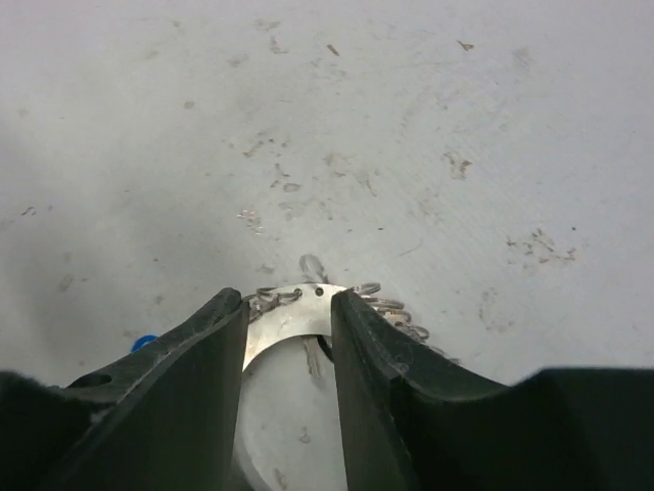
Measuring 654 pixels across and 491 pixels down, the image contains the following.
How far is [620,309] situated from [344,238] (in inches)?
6.15

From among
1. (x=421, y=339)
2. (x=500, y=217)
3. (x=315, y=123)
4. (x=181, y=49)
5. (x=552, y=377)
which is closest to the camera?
(x=552, y=377)

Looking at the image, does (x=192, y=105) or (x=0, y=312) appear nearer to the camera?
(x=0, y=312)

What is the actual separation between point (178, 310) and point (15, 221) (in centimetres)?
13.4

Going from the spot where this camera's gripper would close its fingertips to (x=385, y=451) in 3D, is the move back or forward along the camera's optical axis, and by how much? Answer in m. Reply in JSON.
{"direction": "back", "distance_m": 0.081}

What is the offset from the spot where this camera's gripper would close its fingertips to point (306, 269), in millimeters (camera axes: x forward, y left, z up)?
(116, -1, 4)

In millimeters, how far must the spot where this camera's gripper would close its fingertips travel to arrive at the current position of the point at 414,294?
127

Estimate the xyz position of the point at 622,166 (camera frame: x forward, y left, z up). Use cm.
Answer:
(28.2, -18.0, 4.8)

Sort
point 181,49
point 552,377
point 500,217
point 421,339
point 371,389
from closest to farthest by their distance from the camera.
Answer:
point 552,377, point 371,389, point 421,339, point 500,217, point 181,49

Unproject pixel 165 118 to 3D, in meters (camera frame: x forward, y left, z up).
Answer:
(0.305, 0.114, 0.090)

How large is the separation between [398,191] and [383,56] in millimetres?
106

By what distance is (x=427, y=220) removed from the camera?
0.273m

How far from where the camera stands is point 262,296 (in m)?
0.256

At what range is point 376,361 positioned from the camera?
8.5cm

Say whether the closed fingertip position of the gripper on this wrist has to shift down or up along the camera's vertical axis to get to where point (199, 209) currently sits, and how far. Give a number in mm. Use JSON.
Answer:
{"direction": "up", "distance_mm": 41}

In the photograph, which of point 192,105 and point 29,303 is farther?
point 192,105

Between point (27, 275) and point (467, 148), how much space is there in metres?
0.292

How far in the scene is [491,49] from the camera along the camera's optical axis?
12.37 inches

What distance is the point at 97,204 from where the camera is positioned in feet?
0.931

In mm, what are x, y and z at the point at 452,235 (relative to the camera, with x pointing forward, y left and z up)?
(269, -74, 6)

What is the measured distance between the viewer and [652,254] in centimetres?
26.3

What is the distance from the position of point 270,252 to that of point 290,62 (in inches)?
5.64

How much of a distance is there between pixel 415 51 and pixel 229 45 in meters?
0.135

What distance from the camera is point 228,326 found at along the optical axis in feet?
0.377

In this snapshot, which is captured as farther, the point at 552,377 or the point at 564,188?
the point at 564,188

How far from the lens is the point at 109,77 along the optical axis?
31.8 centimetres

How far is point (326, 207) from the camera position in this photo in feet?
0.912
